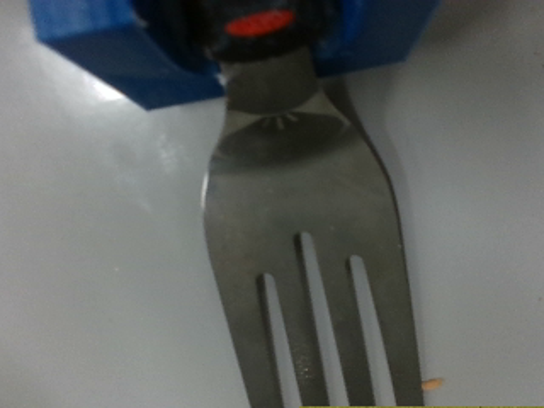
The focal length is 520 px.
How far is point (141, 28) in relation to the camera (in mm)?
62

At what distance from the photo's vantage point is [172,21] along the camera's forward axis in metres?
0.074

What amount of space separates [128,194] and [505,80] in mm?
84

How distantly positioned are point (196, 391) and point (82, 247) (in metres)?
0.045

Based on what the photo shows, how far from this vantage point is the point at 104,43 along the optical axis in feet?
0.212

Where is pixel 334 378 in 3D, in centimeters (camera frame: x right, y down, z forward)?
(1.3, 4.4, 12.9)

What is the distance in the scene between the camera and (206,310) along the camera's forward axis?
0.406ft

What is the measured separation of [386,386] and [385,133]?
64 mm

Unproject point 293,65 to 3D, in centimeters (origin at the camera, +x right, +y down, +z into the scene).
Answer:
(0.2, -2.2, 8.4)

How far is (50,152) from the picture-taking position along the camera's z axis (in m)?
0.113

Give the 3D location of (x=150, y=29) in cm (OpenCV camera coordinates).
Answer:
(-1.6, -2.1, 6.5)

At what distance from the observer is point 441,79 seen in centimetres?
10.9

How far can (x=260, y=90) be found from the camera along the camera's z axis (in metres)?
0.087

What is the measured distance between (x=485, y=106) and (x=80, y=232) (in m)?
0.093

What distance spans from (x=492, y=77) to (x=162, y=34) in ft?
0.235

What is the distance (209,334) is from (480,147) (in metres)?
0.075

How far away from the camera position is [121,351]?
12.6 cm

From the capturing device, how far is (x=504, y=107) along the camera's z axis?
11.1 cm
